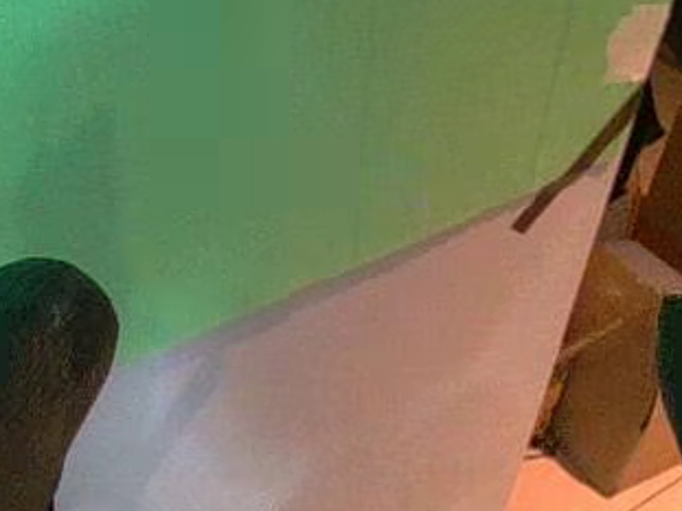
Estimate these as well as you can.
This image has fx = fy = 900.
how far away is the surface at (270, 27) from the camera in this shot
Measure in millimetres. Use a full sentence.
From the viewpoint of this photo, the surface at (270, 27) is 303 mm away.

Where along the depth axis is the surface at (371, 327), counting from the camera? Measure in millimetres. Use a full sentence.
The camera is separated from the surface at (371, 327) by 473 mm.

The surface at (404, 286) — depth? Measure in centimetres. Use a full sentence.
The camera is separated from the surface at (404, 286) by 46.7 cm.

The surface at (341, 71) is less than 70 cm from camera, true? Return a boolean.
True

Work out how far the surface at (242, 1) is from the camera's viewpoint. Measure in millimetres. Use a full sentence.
From the lens, the surface at (242, 1) is about 290 mm away.

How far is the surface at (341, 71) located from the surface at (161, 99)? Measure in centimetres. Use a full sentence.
The real-world distance between the surface at (341, 71) and the surface at (161, 99) is approximately 7.4 cm.

